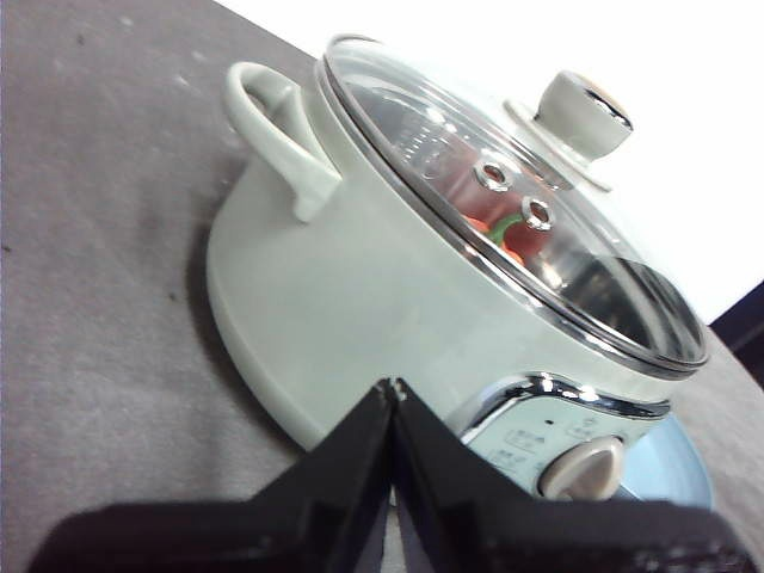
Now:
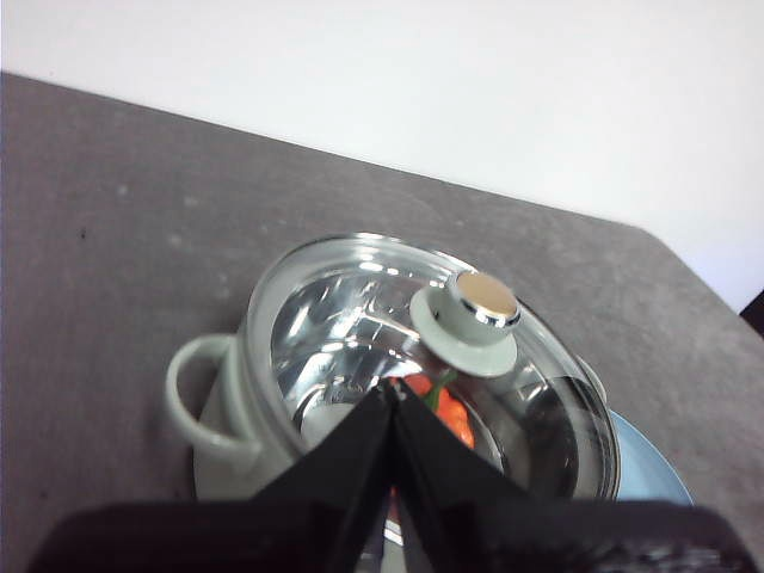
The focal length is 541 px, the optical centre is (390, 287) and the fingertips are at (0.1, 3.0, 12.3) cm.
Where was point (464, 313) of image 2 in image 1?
[584, 100]
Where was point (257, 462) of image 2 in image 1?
[332, 197]
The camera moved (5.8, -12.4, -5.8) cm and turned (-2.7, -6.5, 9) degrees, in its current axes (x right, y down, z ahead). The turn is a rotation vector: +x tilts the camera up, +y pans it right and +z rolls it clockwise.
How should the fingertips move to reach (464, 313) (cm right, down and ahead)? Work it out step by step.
Same point in image 1: (584, 100)
Lens distortion: small
Without the rotation = (584, 100) rotated by (2.7, 6.5, -9) degrees = (624, 26)
Disparity in y = 26 - 313 = -287 px
Pixels from centre = 26 - 287 = -261 px
Depth = (focal length × move down - pixels from centre × move ahead) / disparity = (541 × (-12.4) - (-261) × (-5.8)) / (-287) = (-6708.4 - 1513.8) / (-287) = -8222.2 / (-287) = 28.6 cm
Right of the camera = (x - centre x) × depth / focal length = (464 - 390) × 28.6 / 541 = 3.9 cm
Down from the camera = (y - centre y) × depth / focal length = (313 - 287) × 28.6 / 541 = 1.4 cm
From the fingertips = (right, down, depth) - fingertips = (3.9, 1.4, 28.6) - (0.1, 3.0, 12.3) = (3.8, -1.6, 16.3) cm
Would closing now pinch that exact spot? no
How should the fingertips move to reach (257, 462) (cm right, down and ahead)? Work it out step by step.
Same point in image 1: (332, 197)
Lens distortion: small
Without the rotation = (332, 197) rotated by (2.7, 6.5, -9) degrees = (378, 177)
Disparity in y = 177 - 462 = -285 px
Pixels from centre = 177 - 287 = -110 px
Depth = (focal length × move down - pixels from centre × move ahead) / disparity = (541 × (-12.4) - (-110) × (-5.8)) / (-285) = (-6708.4 - 638) / (-285) = -7346.4 / (-285) = 25.8 cm
Right of the camera = (x - centre x) × depth / focal length = (257 - 390) × 25.8 / 541 = -6.3 cm
Down from the camera = (y - centre y) × depth / focal length = (462 - 287) × 25.8 / 541 = 8.3 cm
From the fingertips = (right, down, depth) - fingertips = (-6.3, 8.3, 25.8) - (0.1, 3.0, 12.3) = (-6.4, 5.3, 13.5) cm
Would closing now pinch that exact spot? no
